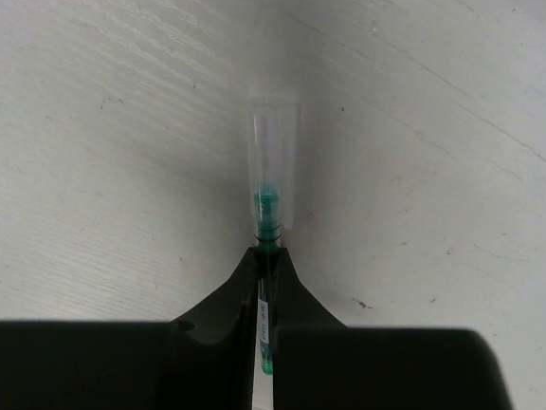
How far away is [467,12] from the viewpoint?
0.09 meters

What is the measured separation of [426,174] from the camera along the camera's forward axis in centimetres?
12.2

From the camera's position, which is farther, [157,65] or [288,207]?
[288,207]

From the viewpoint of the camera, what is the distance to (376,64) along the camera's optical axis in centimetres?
10.2

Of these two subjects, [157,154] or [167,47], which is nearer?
[167,47]

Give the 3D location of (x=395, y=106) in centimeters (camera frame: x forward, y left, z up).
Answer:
(10.9, -3.6, 2.9)

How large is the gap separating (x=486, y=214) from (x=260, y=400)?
0.11 metres

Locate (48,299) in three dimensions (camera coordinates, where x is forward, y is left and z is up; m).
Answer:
(0.174, 0.105, -0.044)

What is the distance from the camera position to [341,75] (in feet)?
0.34

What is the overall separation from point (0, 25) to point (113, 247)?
82 millimetres

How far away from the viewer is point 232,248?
14.7cm

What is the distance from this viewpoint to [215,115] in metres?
0.11

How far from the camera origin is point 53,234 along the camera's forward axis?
0.15 metres

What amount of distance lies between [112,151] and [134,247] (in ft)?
0.14

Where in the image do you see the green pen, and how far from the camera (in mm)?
(266, 220), 134 mm

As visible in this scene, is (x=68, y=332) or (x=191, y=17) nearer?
(x=68, y=332)

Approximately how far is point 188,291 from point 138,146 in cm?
7.1

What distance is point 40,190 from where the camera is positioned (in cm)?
13.6
